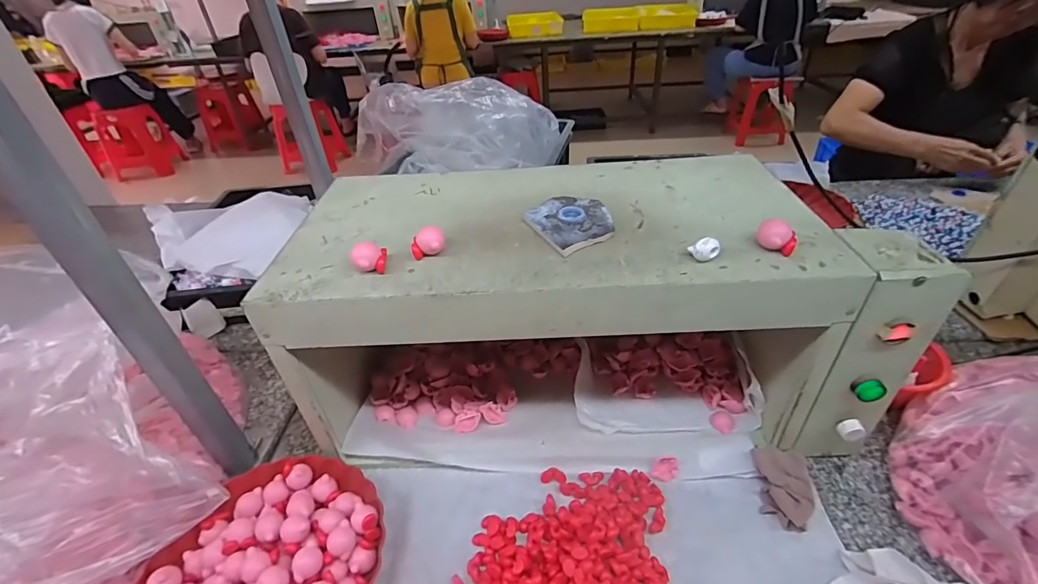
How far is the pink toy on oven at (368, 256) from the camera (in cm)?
45.3
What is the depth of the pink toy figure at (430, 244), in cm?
46.8
